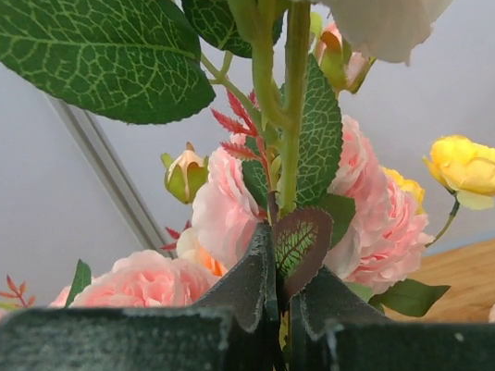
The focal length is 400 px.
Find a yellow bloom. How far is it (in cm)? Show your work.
Pixel: (467, 167)
Edges: (449, 189), (489, 147)
Span in pixels = sqrt((489 - 449)^2 + (189 - 147)^2) = 58 px
Physical span ≈ 3.6 cm
Distance from the camera = focal length * physical span / span in pixels = 400 * 3.6 / 58 = 24.8 cm
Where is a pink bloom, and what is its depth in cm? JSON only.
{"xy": [225, 209], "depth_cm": 15.0}
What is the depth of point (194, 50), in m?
0.108
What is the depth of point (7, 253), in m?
0.402
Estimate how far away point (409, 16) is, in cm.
8.3
